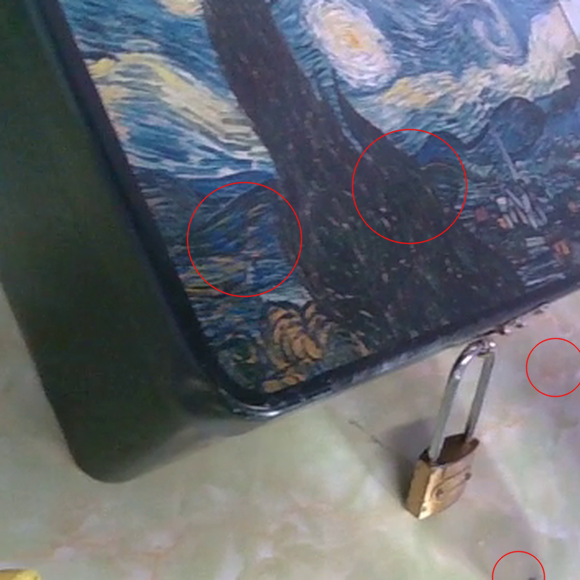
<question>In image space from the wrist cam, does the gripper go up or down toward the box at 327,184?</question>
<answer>up</answer>
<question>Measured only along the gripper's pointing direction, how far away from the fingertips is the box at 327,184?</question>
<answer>90 millimeters</answer>
